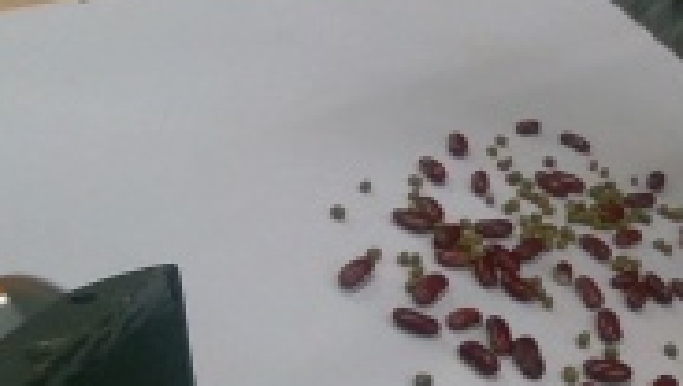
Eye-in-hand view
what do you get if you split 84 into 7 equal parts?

each part is 12.

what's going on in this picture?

dark red beans and small green ones are scattered across a white surface, with a dark green object poking in at the lower left.

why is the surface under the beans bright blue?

it's actually white or pale grey, not bright blue.

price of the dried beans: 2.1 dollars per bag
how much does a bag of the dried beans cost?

2.1 dollars

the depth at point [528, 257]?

299 millimeters

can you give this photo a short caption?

a scatter of red and green beans on a plain white surface.

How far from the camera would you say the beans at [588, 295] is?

280 millimeters

